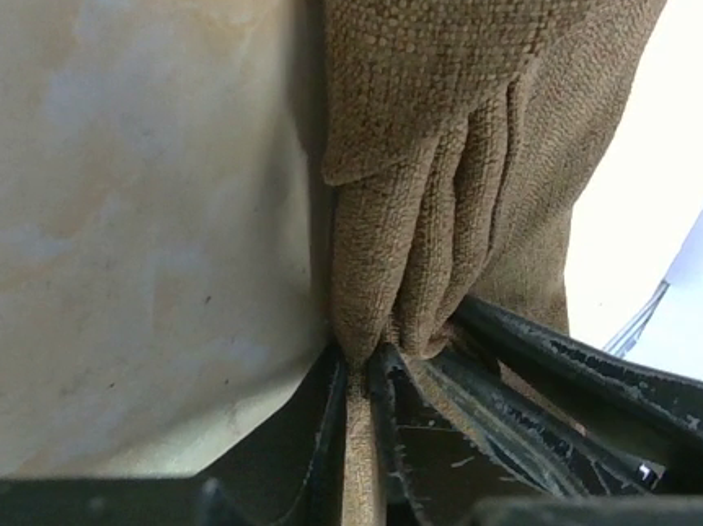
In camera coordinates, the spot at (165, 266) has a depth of 0.093 m.
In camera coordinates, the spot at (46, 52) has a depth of 0.065 m.
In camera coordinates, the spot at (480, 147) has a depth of 0.121 m.
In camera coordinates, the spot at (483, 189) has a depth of 0.128 m.
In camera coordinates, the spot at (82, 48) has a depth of 0.067 m.
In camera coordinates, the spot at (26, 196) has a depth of 0.071 m.
